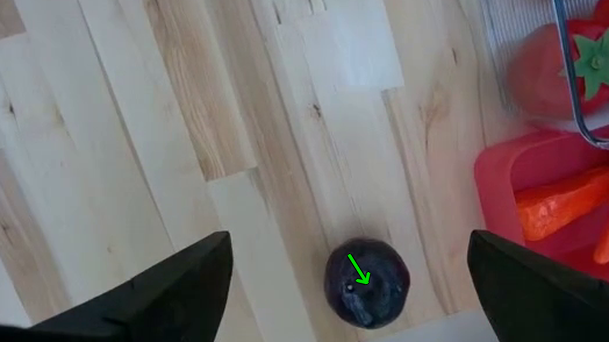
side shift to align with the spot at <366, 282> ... Right by 2.6 cm.
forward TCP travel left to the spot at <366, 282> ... 13.2 cm.
